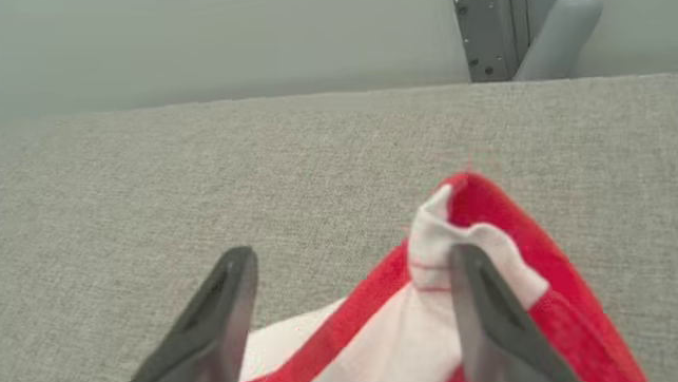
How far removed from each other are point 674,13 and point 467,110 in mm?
280

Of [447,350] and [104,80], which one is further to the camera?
[104,80]

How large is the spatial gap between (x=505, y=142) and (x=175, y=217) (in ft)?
0.431

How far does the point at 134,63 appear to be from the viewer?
0.606 meters

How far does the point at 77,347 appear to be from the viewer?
177 millimetres

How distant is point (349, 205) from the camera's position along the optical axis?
0.186m

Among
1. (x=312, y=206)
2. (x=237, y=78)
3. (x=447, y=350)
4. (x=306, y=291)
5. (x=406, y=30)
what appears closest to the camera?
(x=447, y=350)

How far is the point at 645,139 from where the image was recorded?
0.167 metres

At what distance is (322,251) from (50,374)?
104 mm

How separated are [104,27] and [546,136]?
1.746 ft

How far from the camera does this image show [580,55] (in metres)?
0.437

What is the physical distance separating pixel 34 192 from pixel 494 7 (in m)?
0.349

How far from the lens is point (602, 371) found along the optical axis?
11.6 cm

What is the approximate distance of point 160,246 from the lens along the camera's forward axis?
0.200 m

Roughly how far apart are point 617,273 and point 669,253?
1.4 centimetres

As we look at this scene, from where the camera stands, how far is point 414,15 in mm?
451

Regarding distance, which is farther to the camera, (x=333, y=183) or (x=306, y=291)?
(x=333, y=183)

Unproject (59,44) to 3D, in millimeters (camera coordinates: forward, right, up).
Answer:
(613, -333, 174)

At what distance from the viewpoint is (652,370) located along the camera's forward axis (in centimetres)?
11.4

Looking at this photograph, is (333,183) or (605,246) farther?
(333,183)

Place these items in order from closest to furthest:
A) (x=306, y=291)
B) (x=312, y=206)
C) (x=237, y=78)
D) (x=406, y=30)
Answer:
1. (x=306, y=291)
2. (x=312, y=206)
3. (x=406, y=30)
4. (x=237, y=78)

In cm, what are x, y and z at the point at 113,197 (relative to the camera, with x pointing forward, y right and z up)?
(23.3, -10.3, -0.3)

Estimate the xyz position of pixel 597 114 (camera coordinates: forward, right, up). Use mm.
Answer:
(183, 90, 27)
